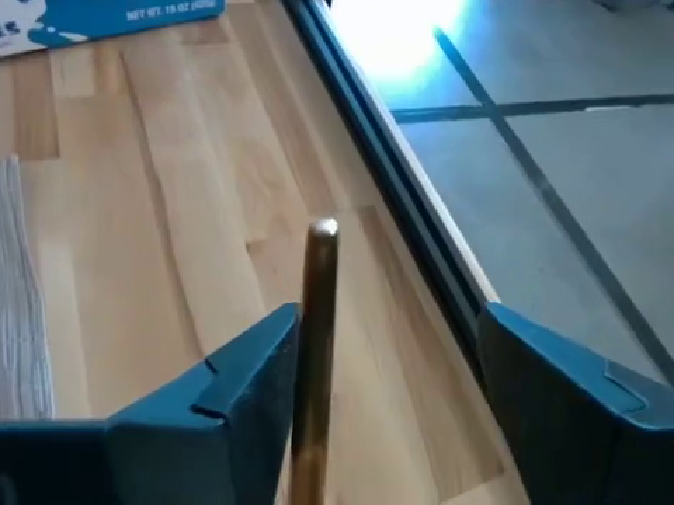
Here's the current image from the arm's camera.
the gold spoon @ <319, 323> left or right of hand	left
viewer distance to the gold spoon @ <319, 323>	9 cm
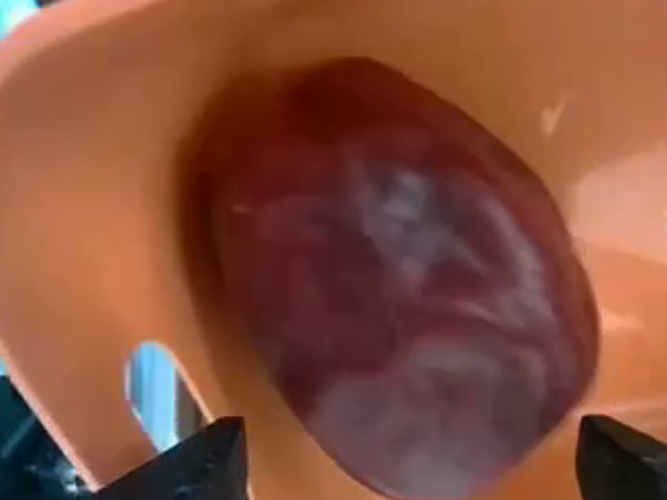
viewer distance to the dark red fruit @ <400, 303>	12 cm
